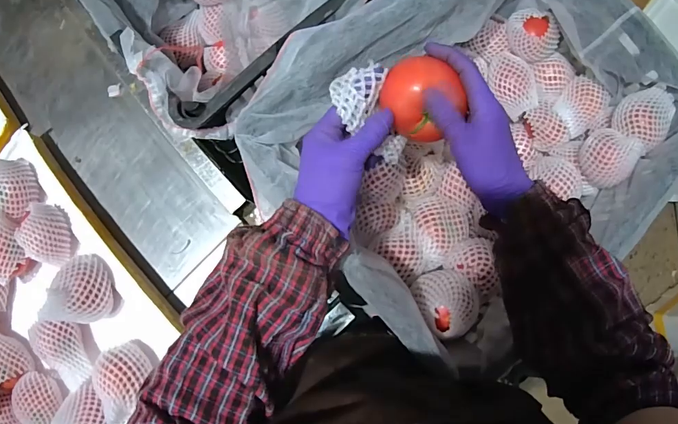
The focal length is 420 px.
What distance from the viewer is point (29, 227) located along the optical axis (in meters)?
0.419

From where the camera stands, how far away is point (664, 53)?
1.260 ft

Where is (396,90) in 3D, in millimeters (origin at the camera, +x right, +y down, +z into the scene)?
(49, -103, 344)

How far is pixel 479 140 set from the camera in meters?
0.323

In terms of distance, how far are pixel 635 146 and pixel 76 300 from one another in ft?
2.264

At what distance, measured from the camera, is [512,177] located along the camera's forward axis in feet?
1.080

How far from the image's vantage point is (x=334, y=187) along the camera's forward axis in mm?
331

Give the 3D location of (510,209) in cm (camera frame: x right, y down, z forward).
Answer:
(14.0, -0.2, 32.8)

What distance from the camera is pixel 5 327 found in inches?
18.47

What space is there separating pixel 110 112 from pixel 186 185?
6.93 inches

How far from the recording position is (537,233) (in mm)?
312

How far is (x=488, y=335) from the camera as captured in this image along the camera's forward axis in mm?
393

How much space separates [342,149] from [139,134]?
0.350 metres

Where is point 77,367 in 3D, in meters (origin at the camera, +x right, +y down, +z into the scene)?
(-0.326, 0.192, 0.427)

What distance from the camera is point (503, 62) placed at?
22.31 inches

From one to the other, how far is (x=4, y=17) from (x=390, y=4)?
801mm

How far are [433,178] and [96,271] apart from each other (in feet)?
1.454

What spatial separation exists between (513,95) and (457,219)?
0.208 m
